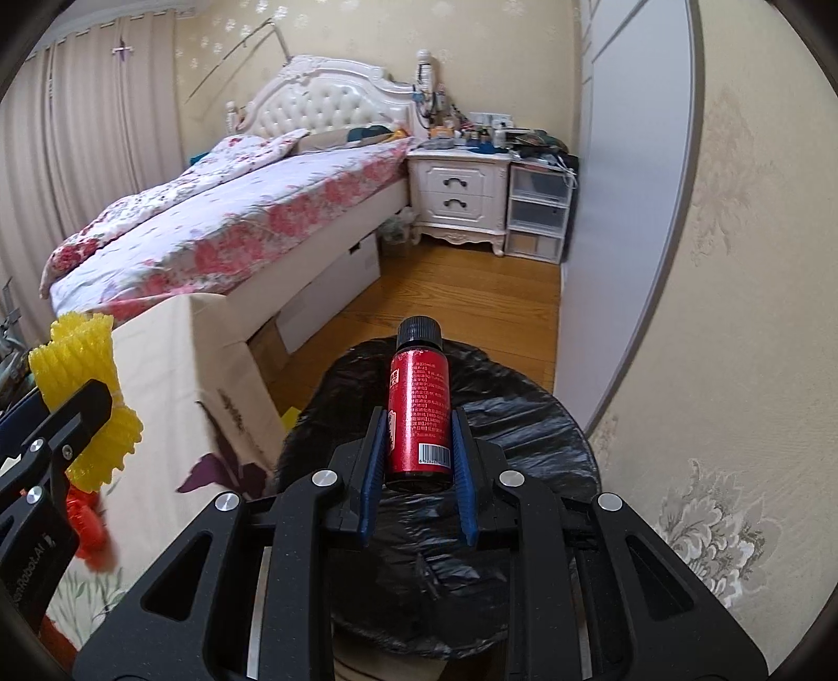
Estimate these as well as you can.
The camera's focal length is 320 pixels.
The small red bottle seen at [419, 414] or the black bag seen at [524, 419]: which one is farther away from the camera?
The black bag.
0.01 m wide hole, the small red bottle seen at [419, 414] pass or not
No.
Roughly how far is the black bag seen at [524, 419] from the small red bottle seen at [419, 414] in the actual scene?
Approx. 209 mm.
